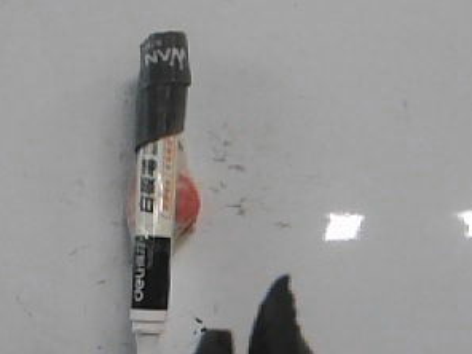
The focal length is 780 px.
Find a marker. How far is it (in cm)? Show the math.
Pixel: (163, 82)
Endpoints: (133, 210), (174, 212)
Span in pixels = √((174 − 133)² + (212 − 210)²) = 41 px
Actual span ≈ 1.6 cm
Depth = focal length × actual span / span in pixels = 780 × 1.6 / 41 = 30.4 cm
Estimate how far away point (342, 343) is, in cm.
32.1
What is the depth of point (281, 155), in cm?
33.1
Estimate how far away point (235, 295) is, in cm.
32.6
